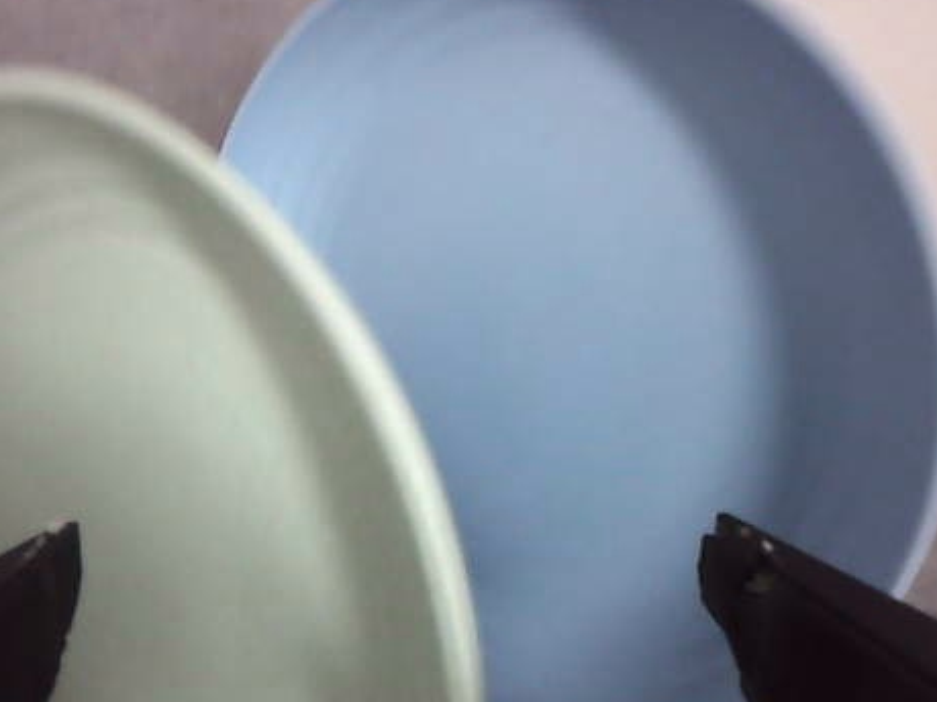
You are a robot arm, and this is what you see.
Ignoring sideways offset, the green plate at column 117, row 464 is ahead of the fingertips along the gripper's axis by 55 millimetres.
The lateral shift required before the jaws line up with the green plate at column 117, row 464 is 57 millimetres left.
